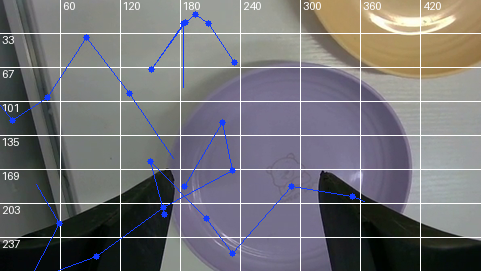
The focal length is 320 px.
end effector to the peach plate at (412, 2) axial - 15.0 centimeters
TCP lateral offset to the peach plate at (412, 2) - 12.2 centimeters to the right
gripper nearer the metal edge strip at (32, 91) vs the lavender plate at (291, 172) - the lavender plate
